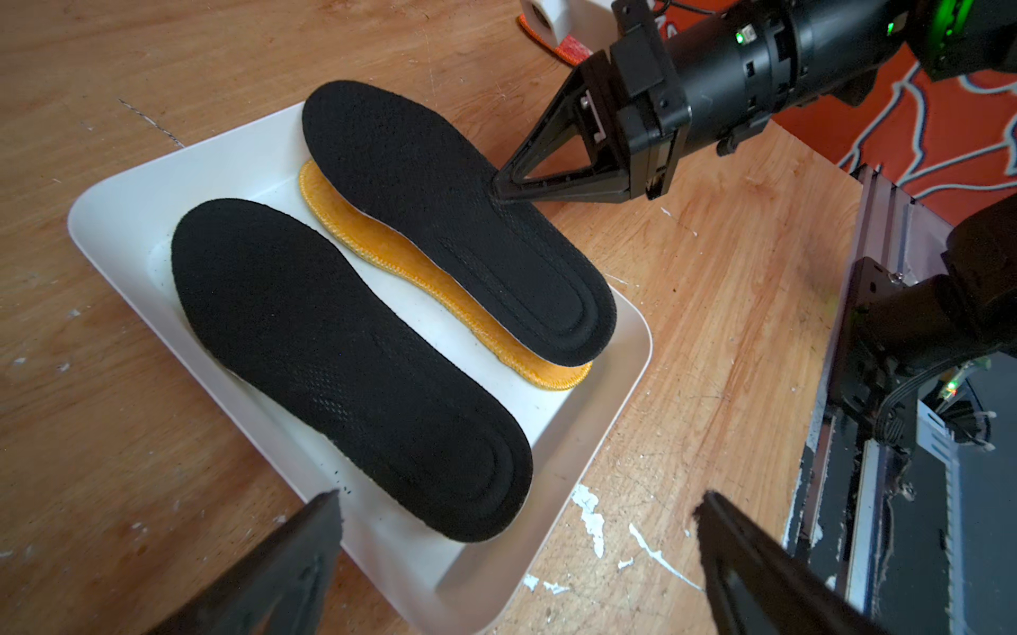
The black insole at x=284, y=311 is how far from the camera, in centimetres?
Looks like 18.9 centimetres.
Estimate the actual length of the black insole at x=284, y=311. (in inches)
Maybe 9.2 inches.
